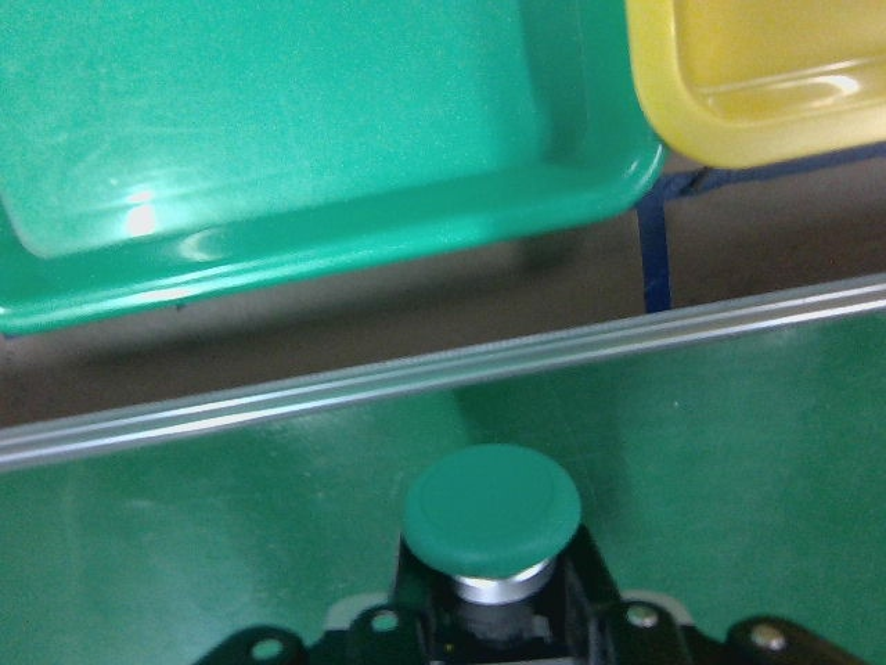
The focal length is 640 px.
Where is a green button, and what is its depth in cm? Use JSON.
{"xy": [493, 511], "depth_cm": 14.0}
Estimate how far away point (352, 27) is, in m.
0.213
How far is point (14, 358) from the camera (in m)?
0.244
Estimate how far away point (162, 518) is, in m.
0.192
